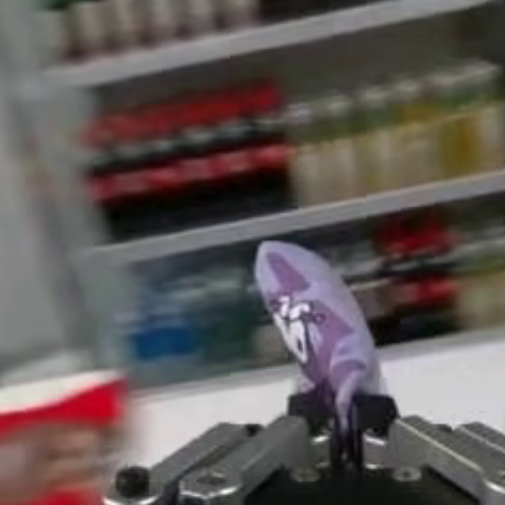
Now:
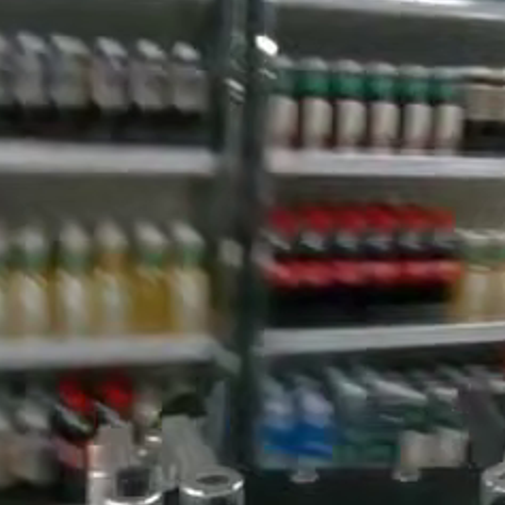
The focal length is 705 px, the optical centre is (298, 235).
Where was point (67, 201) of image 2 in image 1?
[343, 60]
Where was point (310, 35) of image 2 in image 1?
out of view
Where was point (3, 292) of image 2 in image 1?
[317, 158]
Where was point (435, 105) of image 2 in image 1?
out of view
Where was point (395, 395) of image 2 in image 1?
out of view
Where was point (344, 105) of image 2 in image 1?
out of view
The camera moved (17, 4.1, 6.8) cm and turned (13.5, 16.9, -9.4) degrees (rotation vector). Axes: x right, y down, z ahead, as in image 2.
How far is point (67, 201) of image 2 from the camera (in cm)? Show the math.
In image 1: (343, 60)
Lens distortion: small
Corrected for the turn = (343, 60) rotated by (-13.5, -16.9, 9.4) degrees = (148, 221)
Parallax in x = 148 − 67 = 81 px
Pixels from centre = 148 − 298 = -150 px
Depth = (focal length × move right − pixels from centre × move ahead) ÷ parallax = (705 × 17 − (-150) × 6.8) ÷ 81 = (11985 − (-1020)) ÷ 81 = 13005 ÷ 81 = 160.6 cm
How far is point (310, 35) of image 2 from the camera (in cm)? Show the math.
In image 1: out of view, so can't triangulate
Depth by eye ≈ 159.7 cm
